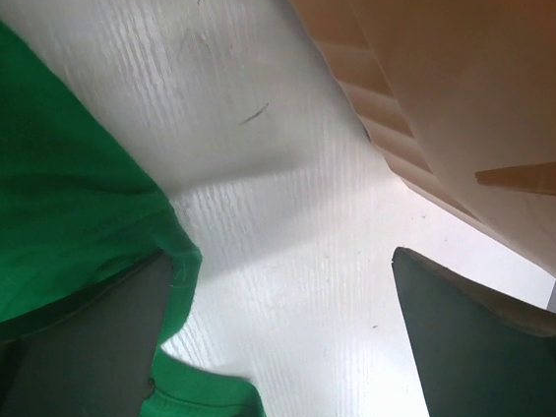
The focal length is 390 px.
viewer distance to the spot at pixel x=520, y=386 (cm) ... 7
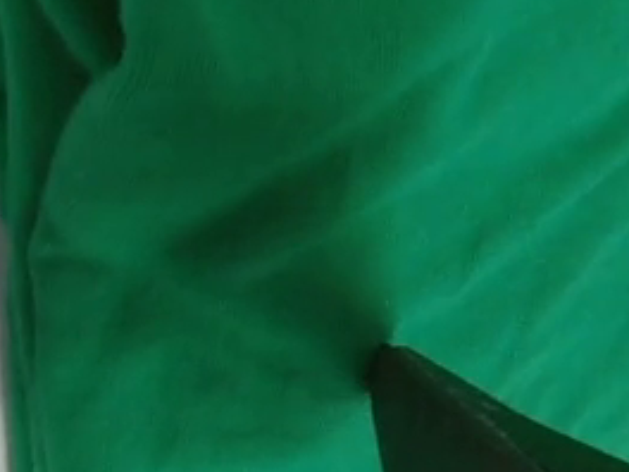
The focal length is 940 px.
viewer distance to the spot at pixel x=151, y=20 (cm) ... 10
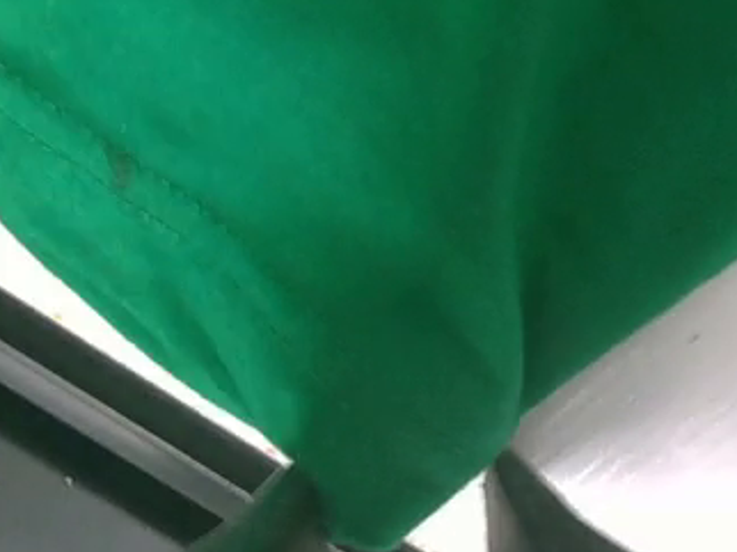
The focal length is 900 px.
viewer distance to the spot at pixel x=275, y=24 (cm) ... 11
